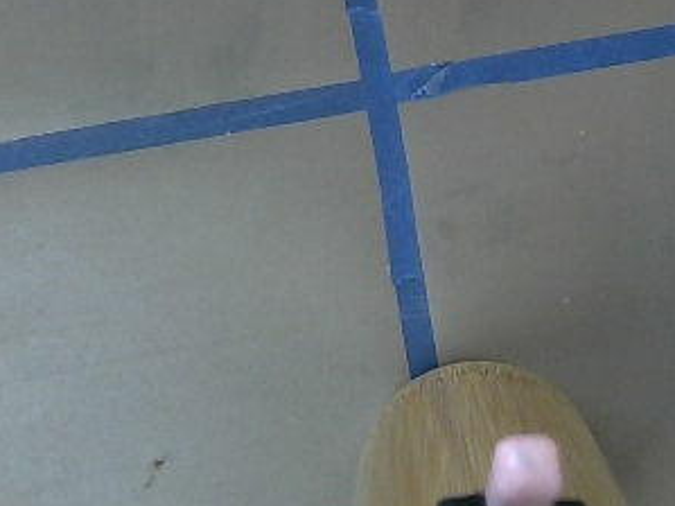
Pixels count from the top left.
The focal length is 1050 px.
The camera sees point (414,32) at a depth of 33.0 cm.
In camera coordinates, point (486,376) has a depth of 33.3 cm.
The distance from the camera to point (127,457) comes out to 36.5 cm.
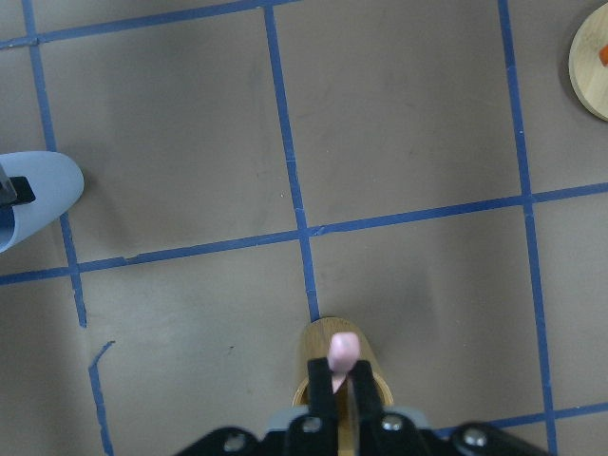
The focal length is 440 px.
The camera sees point (371,332) at a depth of 47.4 cm.
In camera coordinates, point (455,291) has a depth of 47.1 cm.
The distance from the camera to point (159,81) comes out to 45.1 cm.
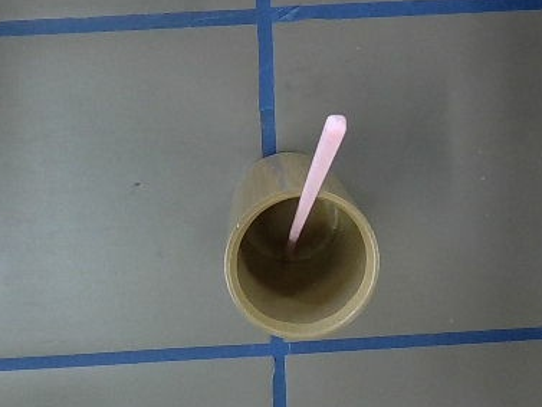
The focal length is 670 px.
The camera sees point (268,137) at a depth of 46.3 cm.
In camera coordinates, point (432,140) has a depth of 46.6 cm.
The distance from the camera to point (439,227) comes out to 48.1 cm.
